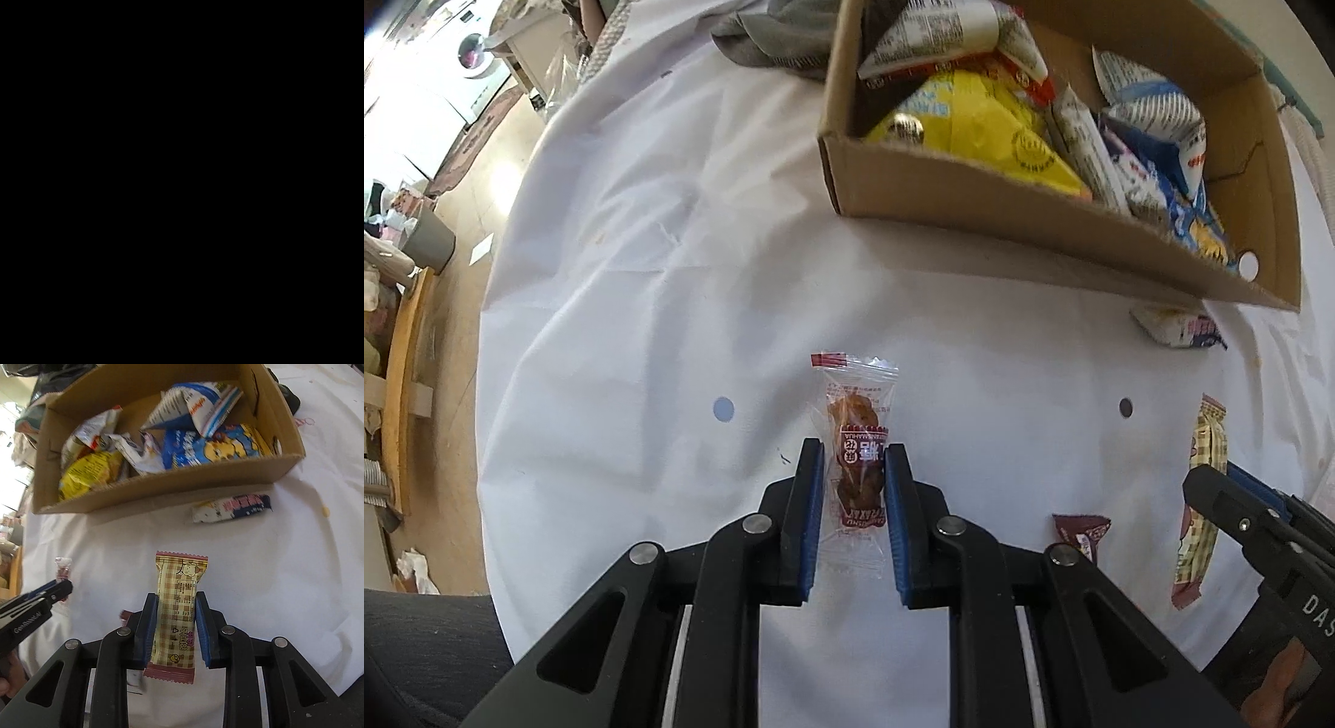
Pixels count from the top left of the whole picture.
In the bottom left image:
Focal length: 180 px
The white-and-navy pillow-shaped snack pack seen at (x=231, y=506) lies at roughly 16.1 centimetres from the camera.
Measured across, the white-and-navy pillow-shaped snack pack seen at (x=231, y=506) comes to 2.1 centimetres.
